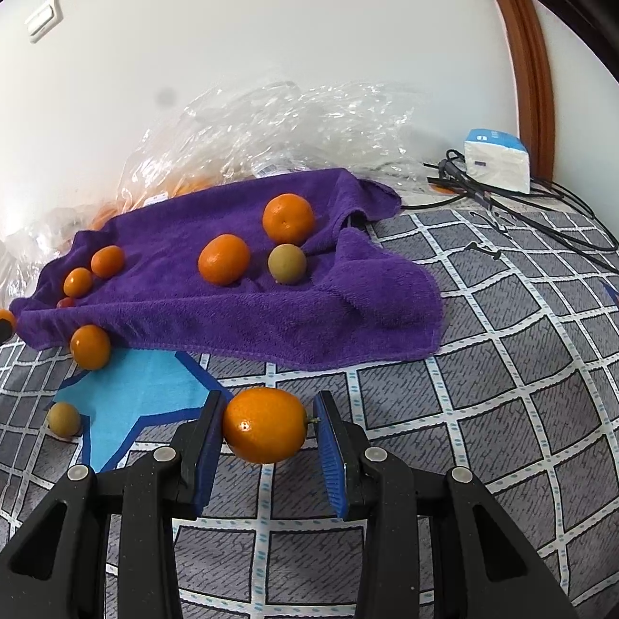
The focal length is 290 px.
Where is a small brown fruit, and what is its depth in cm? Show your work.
Position in the image: (287, 264)
Edges: (267, 264), (306, 264)
Apparent size = 306 - 267 = 39 px
True size ≈ 2.6 cm
Distance from the camera = focal length * true size / apparent size = 290 * 2.6 / 39 = 19.3 cm
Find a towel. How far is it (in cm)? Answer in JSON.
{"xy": [217, 305], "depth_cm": 15.5}
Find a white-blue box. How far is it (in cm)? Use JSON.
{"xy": [498, 160], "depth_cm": 22.8}
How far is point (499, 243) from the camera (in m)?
0.178
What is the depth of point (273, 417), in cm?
9.8
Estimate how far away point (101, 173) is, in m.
0.443
